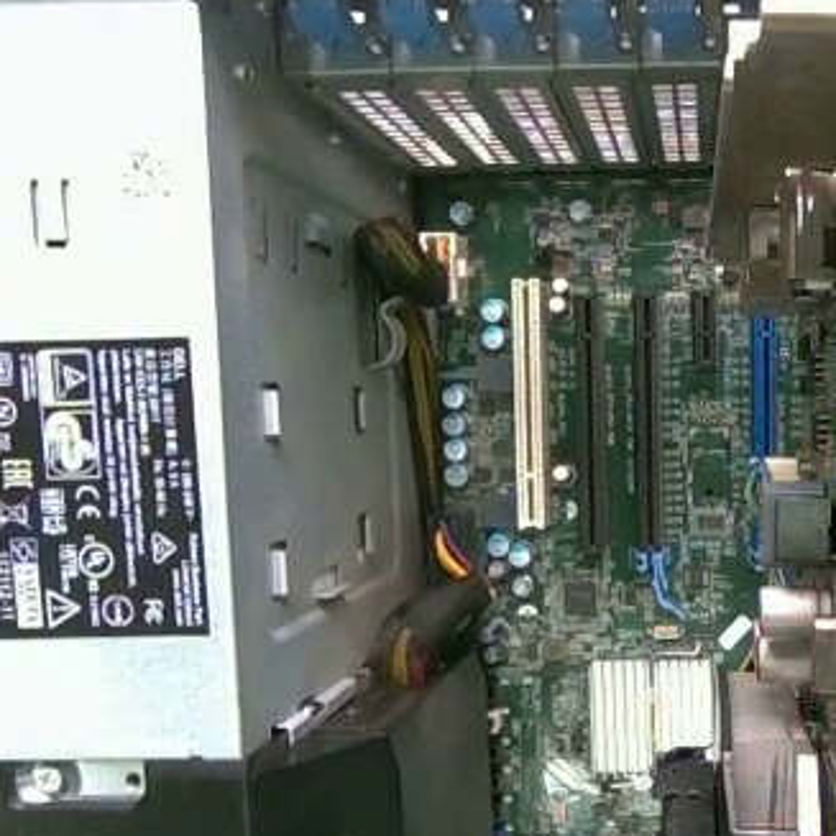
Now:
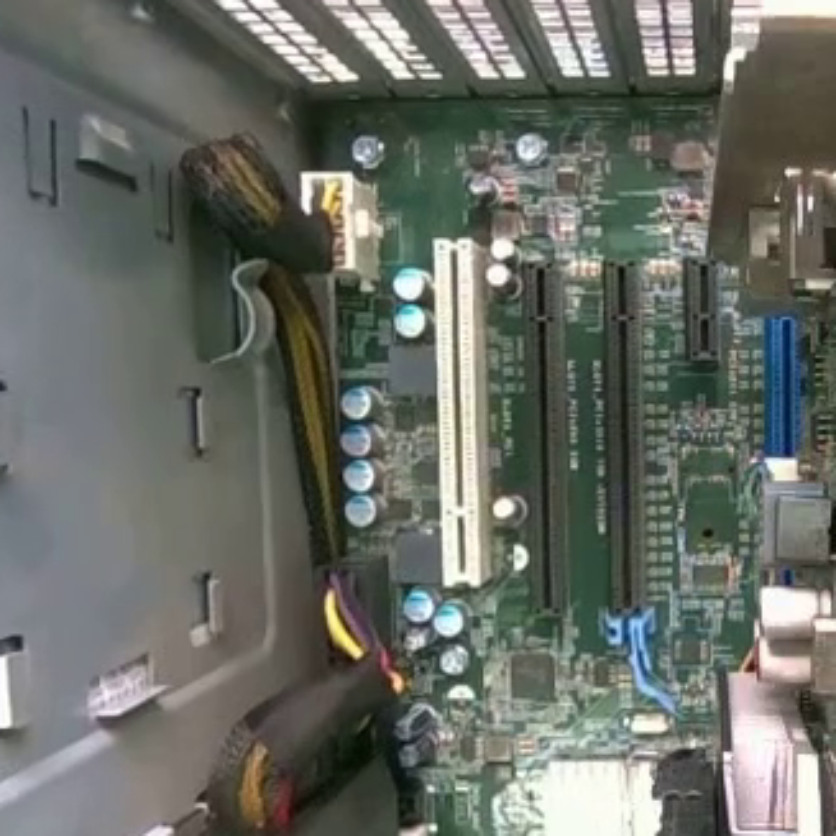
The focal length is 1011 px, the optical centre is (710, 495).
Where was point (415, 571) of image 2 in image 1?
[495, 519]
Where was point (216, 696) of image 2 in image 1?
[371, 597]
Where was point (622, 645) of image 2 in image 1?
[647, 573]
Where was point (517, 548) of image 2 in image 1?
[569, 503]
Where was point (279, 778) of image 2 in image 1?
[419, 649]
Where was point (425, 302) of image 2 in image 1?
[504, 323]
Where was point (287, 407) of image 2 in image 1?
[405, 399]
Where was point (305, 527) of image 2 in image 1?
[416, 487]
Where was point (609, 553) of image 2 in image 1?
[637, 506]
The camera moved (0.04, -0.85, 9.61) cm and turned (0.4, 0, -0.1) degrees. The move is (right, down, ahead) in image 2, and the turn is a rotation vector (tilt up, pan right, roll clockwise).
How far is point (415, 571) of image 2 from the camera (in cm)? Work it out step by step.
Match in image 1: (495, 519)
Lens distortion: small
Without the rotation = (495, 519) rotated by (-0.4, 0, 0.1) degrees = (495, 526)
Disparity in x = 495 - 415 = 80 px
Pixels from centre = 495 - 710 = -215 px
Depth = (focal length × move right - pixels from centre × move ahead) / disparity = (1011 × 0.04 - (-215) × 9.61) / 80 = (40.44 - (-2066.15)) / 80 = 2106.59 / 80 = 26.3 cm
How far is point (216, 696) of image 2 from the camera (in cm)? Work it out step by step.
Match in image 1: (371, 597)
Lens distortion: small
Without the rotation = (371, 597) rotated by (-0.4, 0, 0.1) degrees = (371, 604)
Disparity in x = 371 - 216 = 155 px
Pixels from centre = 371 - 710 = -339 px
Depth = (focal length × move right - pixels from centre × move ahead) / disparity = (1011 × 0.04 - (-339) × 9.61) / 155 = (40.44 - (-3257.79)) / 155 = 3298.23 / 155 = 21.3 cm
